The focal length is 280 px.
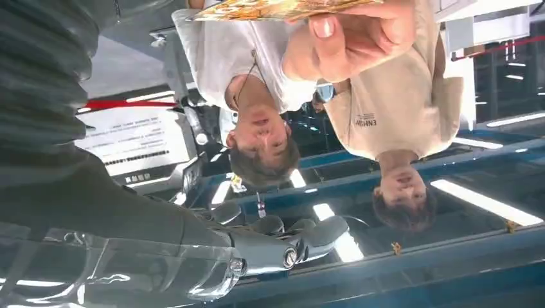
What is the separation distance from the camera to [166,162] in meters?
6.595

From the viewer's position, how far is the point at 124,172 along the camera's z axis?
256.92 inches

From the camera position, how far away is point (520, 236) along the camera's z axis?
2.159m

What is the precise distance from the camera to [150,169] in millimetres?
6581

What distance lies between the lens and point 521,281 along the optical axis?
1.891 meters

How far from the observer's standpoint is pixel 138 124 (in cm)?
635.6
